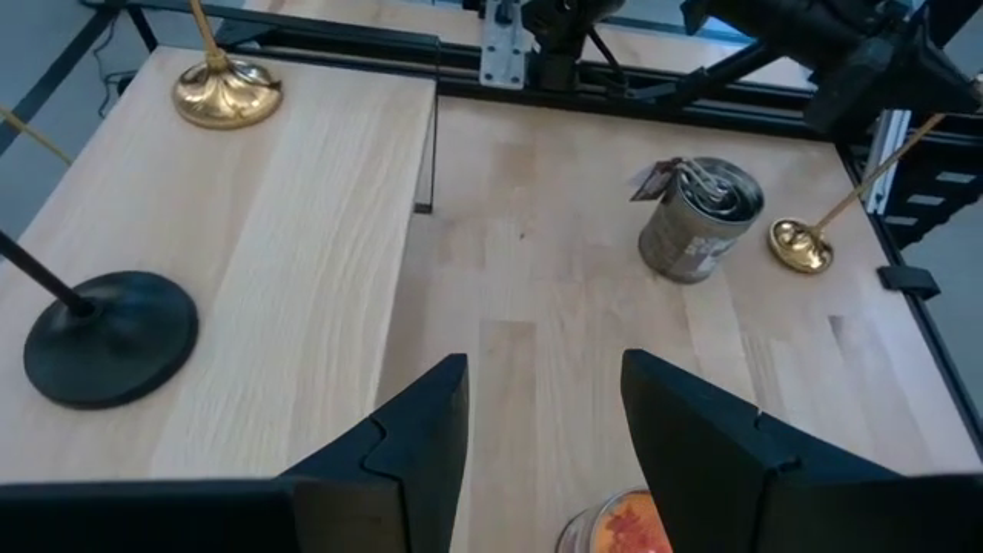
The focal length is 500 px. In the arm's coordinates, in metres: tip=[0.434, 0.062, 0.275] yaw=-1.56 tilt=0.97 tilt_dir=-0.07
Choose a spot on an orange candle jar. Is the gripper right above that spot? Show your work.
Orange candle jar: pixel (619, 527)
Where the gripper would land: (466, 546)
Gap right in the image ≈ 0.082 m
Gap up in the image ≈ 0.000 m
Image right, in the arm's axes = (cos(yaw), sin(yaw)) = (cos(-1.56), sin(-1.56)) = (0.011, -1.000)
Image up, in the arm's axes = (-sin(yaw), cos(yaw)) = (1.000, 0.011)
Move = gap right × image right + gap up × image up = 0.082 × (0.011, -1.000) + 0.000 × (1.000, 0.011) = (0.001, -0.082) m
Target = tip + move = (0.434, 0.062) + (0.001, -0.082) = (0.435, -0.020) m
Length of the move = √(0.001² + (-0.082)²) = 0.082 m
Lined up (within 0.02 m)? 0.082 ≥ 0.02, so no
